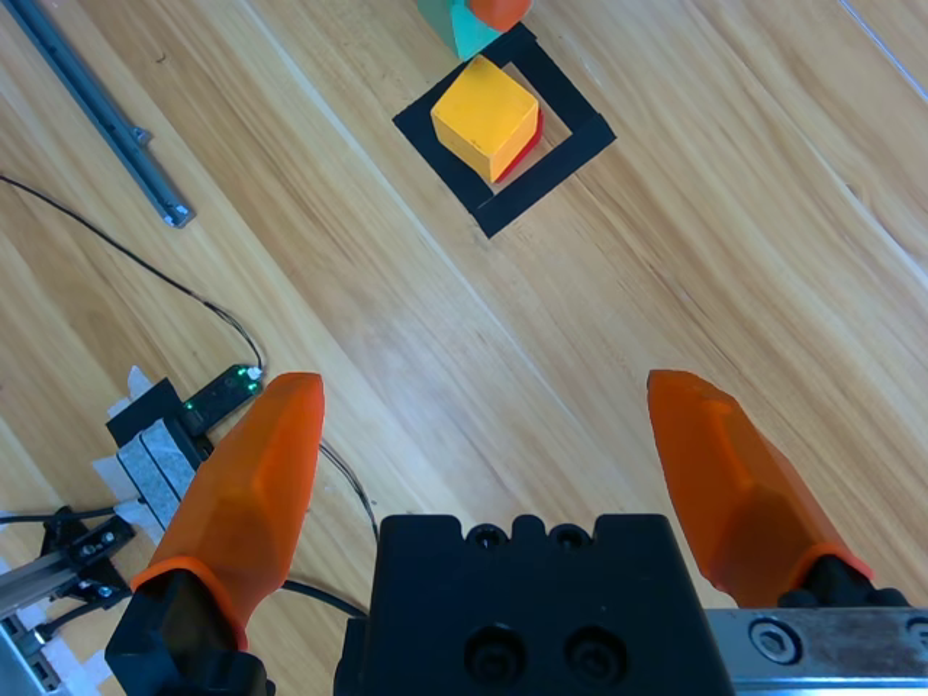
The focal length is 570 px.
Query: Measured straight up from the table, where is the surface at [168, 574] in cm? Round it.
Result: 29
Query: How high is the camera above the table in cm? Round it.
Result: 36
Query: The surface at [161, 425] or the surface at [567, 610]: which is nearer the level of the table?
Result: surface at [161, 425]
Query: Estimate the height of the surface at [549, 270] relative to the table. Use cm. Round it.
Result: 0
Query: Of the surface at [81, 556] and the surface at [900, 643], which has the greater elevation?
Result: surface at [900, 643]
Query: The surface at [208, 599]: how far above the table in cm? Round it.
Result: 29
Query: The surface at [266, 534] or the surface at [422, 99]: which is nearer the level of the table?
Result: surface at [422, 99]
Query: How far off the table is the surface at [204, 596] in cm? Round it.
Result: 29
